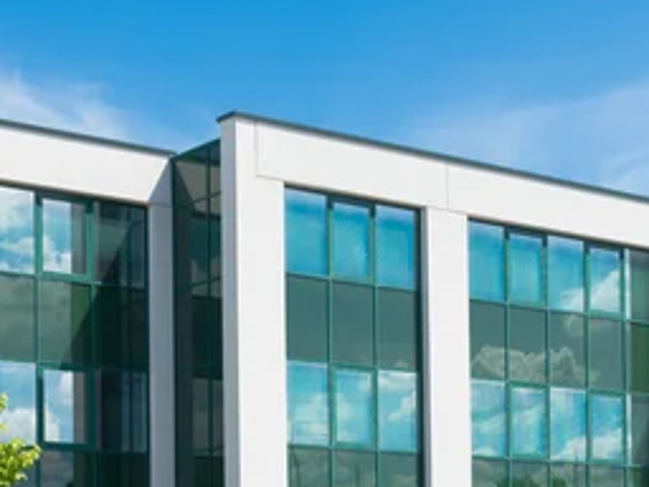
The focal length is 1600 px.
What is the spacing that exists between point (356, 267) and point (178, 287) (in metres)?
3.29

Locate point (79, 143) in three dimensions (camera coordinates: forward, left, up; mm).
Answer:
(28397, 4339, 1773)

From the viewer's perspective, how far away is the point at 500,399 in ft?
103

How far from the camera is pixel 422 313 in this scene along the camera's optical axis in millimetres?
30279

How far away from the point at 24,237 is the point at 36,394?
108 inches

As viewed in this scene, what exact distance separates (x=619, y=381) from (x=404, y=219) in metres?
6.64

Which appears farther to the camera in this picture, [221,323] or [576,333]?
[576,333]

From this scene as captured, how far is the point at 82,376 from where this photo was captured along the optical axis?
28.2 metres

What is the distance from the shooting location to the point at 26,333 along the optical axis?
2747cm

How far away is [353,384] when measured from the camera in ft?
95.5

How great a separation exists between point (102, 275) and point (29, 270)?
5.21 feet

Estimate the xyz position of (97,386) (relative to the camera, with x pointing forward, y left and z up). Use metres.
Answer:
(28.37, 4.05, -2.55)

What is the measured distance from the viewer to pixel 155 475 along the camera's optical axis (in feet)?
93.4

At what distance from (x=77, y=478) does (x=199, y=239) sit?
4.82 metres

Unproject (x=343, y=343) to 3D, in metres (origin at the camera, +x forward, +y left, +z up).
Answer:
(29.04, -0.35, -1.82)

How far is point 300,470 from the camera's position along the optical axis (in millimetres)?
27930

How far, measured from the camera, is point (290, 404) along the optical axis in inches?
1107

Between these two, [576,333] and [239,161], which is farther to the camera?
[576,333]

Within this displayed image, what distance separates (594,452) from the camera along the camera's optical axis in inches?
1302

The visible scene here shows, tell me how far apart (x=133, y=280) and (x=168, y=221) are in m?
1.28
